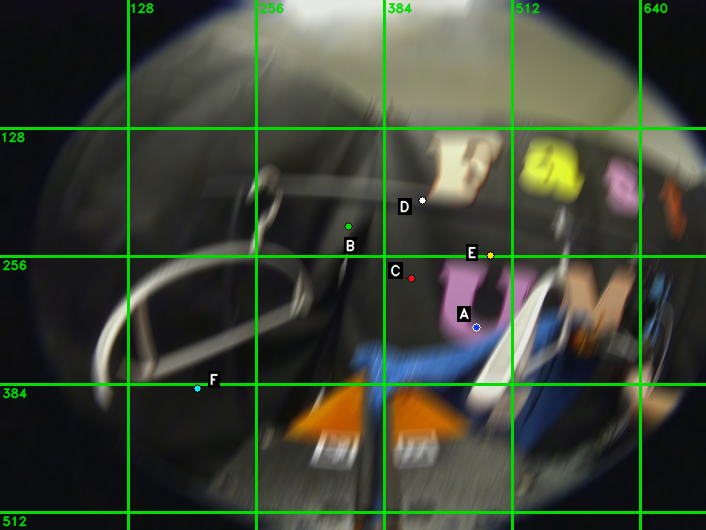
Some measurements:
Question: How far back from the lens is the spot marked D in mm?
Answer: ~203 millimeters

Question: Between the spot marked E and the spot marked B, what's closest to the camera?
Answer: the spot marked E

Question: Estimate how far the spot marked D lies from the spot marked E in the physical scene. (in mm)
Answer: ~524 millimeters

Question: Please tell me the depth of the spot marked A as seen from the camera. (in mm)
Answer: ~584 millimeters

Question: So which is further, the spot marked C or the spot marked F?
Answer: the spot marked C

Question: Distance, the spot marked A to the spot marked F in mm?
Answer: ~768 millimeters

